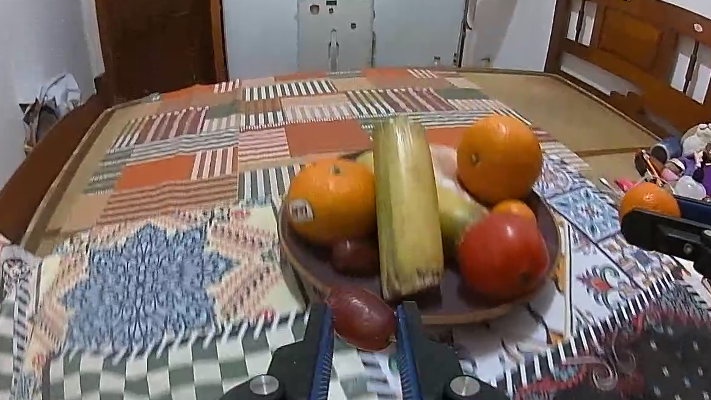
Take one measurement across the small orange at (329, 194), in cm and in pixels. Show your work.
Real size ≈ 5.4 cm
Edges: (328, 159), (331, 244)
Size in pixels = √((331 - 328)² + (244 - 159)²) = 85 px
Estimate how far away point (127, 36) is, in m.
1.993
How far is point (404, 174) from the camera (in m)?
0.210
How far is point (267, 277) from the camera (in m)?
0.237
